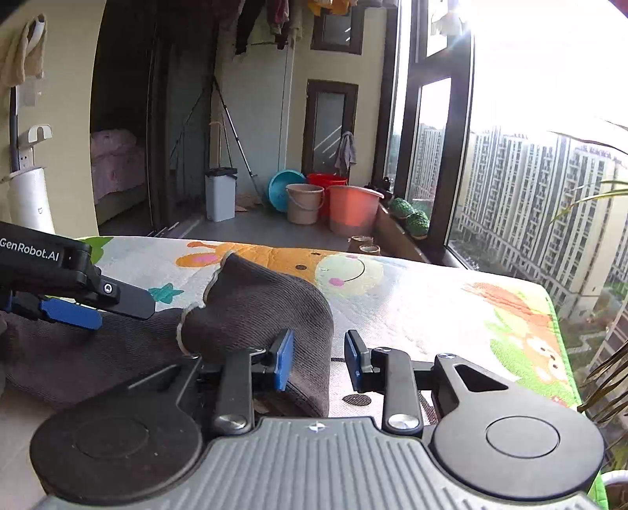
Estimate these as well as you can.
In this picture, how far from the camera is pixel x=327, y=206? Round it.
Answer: The depth is 2.1 m.
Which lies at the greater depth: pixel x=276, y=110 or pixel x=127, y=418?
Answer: Farther: pixel x=276, y=110
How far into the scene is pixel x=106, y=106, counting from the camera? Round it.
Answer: Roughly 1.3 m.
